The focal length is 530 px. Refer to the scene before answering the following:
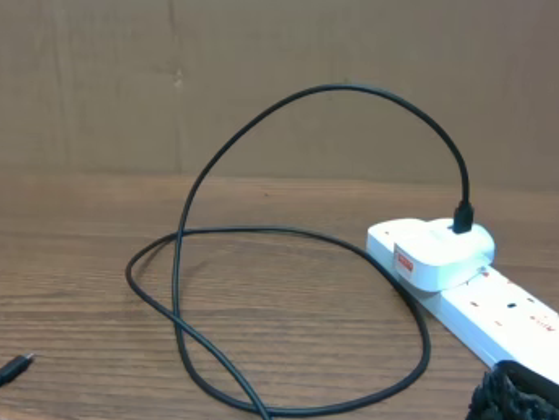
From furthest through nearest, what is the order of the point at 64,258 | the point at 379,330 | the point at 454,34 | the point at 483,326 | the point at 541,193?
the point at 541,193, the point at 454,34, the point at 64,258, the point at 379,330, the point at 483,326

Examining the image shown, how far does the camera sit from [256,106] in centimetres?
61.0

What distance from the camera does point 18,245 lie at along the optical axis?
494 mm

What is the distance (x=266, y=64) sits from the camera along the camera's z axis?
23.18 inches

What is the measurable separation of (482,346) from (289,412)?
142 millimetres

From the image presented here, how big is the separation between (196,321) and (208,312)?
14mm

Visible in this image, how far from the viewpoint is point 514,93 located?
22.98 inches

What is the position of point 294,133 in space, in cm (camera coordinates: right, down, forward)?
(1.6, -9.0, 62.1)

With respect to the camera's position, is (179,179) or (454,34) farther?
(179,179)

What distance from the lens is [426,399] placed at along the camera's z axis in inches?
13.43

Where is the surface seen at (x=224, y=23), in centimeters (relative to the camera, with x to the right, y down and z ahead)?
(-6.2, -20.6, 57.3)

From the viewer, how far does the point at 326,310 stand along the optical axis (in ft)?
1.374

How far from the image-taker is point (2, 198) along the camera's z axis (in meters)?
0.587

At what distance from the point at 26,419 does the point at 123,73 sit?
413 mm

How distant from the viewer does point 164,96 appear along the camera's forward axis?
2.011 feet

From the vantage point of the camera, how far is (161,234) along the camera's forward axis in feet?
1.703

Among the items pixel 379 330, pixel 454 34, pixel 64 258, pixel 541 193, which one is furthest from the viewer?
pixel 541 193

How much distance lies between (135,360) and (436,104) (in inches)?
16.61

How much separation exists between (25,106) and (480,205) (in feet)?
1.809

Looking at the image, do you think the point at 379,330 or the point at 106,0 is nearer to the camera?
the point at 379,330

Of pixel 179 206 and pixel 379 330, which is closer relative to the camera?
pixel 379 330

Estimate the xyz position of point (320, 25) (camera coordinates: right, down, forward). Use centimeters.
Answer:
(4.3, -19.9, 56.7)

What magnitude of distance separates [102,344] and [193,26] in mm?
366
